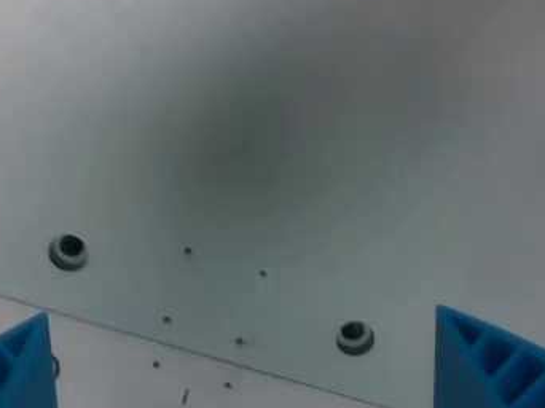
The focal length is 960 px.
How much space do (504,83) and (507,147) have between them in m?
0.028

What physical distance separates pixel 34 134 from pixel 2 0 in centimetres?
5.8

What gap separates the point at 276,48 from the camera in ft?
1.373

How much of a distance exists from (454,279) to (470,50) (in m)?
0.106

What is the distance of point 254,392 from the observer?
0.467m

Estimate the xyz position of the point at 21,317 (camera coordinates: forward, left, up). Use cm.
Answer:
(45.3, 12.0, -5.4)

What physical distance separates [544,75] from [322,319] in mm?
147

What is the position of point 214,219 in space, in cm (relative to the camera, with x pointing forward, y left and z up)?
(44.1, 2.7, -0.7)

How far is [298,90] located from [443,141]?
68 millimetres

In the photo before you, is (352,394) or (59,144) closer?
(59,144)

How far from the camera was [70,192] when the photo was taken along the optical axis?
43.5 centimetres

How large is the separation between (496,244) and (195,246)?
13.9 cm

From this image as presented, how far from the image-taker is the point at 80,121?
426 mm

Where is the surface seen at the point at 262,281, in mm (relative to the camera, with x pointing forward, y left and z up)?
(450, 5, -36)

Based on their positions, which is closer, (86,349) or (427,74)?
(427,74)

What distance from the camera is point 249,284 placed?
0.450 m

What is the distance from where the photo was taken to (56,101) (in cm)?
42.3

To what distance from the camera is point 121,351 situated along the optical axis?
0.459 metres

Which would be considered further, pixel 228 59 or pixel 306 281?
pixel 306 281

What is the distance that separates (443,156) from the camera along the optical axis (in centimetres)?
43.5

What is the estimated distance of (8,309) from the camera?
1.482 feet
